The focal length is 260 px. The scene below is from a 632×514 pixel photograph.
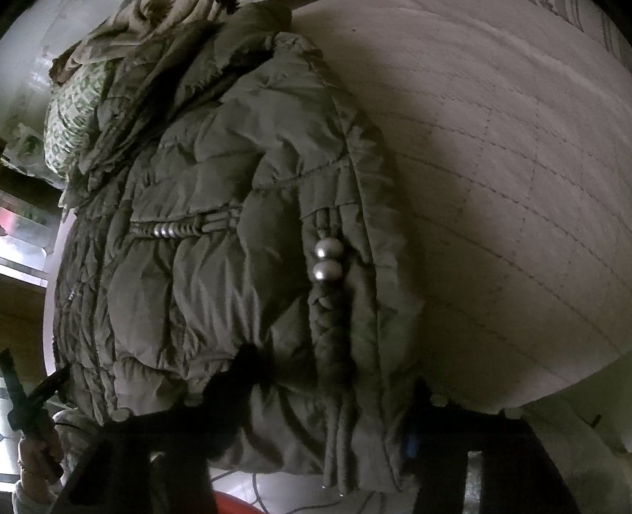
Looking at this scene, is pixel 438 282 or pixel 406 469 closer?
pixel 406 469

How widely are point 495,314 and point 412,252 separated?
0.177ft

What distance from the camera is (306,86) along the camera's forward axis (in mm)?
151

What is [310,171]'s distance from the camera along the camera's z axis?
0.123m

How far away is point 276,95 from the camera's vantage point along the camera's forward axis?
15.5cm

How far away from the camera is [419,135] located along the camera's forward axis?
0.473ft

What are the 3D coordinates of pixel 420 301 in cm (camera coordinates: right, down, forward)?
(3.9, 1.6, 9.1)

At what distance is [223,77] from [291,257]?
23.3 cm

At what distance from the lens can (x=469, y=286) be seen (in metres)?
0.110

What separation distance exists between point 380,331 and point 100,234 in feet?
1.040

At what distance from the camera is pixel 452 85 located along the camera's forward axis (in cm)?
14.6

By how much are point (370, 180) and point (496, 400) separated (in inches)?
4.65

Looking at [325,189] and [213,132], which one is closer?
[325,189]

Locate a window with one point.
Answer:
(4,231)

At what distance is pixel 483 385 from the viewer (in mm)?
94

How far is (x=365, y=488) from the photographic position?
0.077 meters

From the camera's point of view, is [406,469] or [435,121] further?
[435,121]

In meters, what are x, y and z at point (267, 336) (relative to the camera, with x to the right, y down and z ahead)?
(-0.019, 0.031, 0.100)
